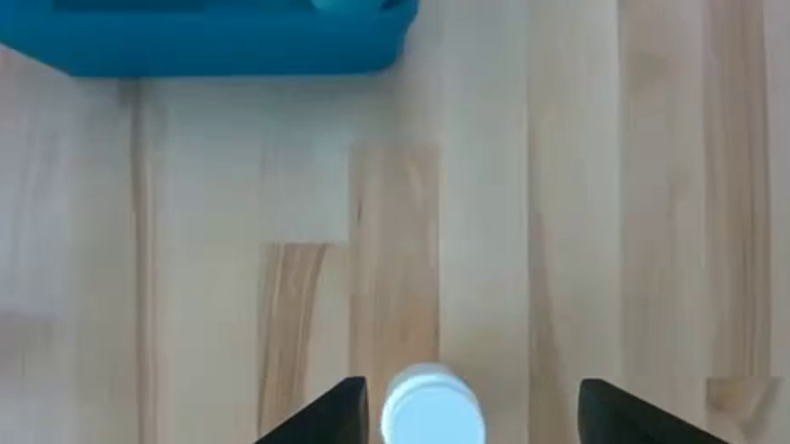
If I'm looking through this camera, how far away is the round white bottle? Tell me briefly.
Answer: Roughly 20 centimetres from the viewpoint.
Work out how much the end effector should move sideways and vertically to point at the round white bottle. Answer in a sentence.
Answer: Correction is 1 centimetre left and 5 centimetres down.
